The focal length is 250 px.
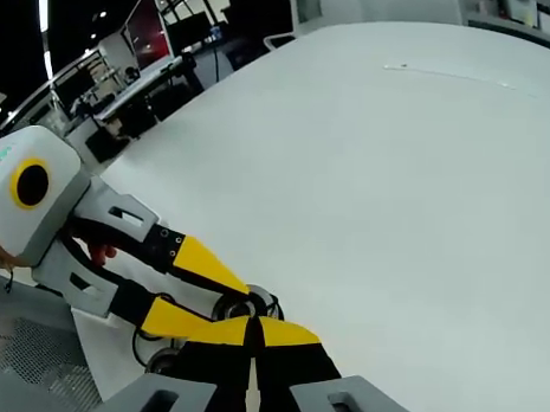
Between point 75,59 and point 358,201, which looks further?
point 75,59

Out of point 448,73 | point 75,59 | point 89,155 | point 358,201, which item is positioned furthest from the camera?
point 75,59

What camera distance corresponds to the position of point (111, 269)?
226 millimetres

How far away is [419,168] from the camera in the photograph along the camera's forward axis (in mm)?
193

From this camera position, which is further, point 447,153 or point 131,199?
point 447,153

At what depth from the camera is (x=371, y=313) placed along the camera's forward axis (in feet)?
0.429

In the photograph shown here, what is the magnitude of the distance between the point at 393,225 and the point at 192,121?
42.1cm

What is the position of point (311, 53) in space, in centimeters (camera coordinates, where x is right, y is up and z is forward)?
(10.3, 39.2, 56.1)

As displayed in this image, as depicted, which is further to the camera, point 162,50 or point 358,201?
point 162,50

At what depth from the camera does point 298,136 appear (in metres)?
0.286

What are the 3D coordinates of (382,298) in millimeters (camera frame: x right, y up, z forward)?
(66, -56, 135)

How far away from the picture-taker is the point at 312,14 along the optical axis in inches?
57.18

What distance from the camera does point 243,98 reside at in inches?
17.77

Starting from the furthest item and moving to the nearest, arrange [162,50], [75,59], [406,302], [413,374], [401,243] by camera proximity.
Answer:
[75,59]
[162,50]
[401,243]
[406,302]
[413,374]

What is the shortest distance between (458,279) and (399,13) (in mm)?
1637

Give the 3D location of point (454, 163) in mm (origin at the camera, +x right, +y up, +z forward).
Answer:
(163, 34, 180)

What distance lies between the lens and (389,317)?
0.125 meters

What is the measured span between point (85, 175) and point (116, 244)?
0.169 feet

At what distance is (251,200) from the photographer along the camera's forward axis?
0.234 metres

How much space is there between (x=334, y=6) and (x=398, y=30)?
1293 millimetres

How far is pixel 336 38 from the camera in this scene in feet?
2.103

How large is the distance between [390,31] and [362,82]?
46.3 centimetres

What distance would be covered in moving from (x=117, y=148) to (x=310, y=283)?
346.4cm
